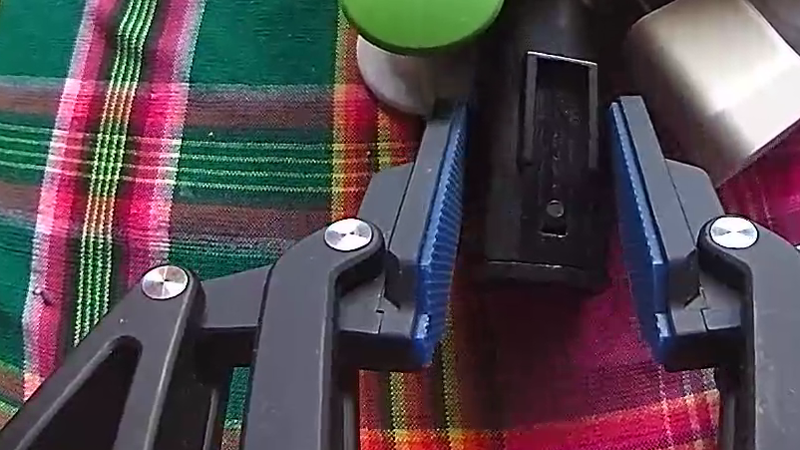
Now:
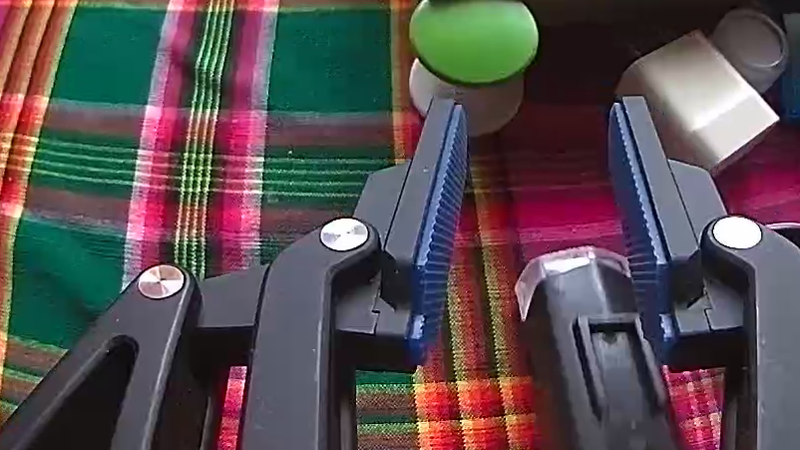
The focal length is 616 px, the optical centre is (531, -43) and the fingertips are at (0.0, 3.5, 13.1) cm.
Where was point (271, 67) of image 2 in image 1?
[200, 30]
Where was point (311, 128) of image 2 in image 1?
[237, 103]
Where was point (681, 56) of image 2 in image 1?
[703, 12]
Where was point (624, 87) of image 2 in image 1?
[629, 50]
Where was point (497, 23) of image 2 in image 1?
out of view
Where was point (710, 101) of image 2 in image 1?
[740, 72]
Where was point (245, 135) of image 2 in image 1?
[164, 112]
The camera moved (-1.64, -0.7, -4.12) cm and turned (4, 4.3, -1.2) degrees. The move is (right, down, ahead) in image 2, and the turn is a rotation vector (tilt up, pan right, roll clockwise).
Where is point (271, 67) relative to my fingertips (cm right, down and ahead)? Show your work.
Same point in image 1: (200, 30)
Lens distortion: too large to triangulate
Depth: about 17.2 cm
Right of the camera: about -7.8 cm
Down from the camera: about 3.3 cm
From the fingertips = (right, down, depth) - fingertips = (-7.8, 3.3, 17.2) - (0.0, 3.5, 13.1) = (-7.8, -0.2, 4.1) cm
Is that point where the fingertips would close? no
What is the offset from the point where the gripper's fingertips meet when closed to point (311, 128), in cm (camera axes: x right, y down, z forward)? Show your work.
Same point in image 1: (237, 103)
Lens distortion: too large to triangulate
Depth: about 16.2 cm
Right of the camera: about -6.2 cm
Down from the camera: about 4.8 cm
From the fingertips = (right, down, depth) - fingertips = (-6.2, 4.8, 16.2) - (0.0, 3.5, 13.1) = (-6.2, 1.3, 3.1) cm
Is that point where the fingertips would close? no
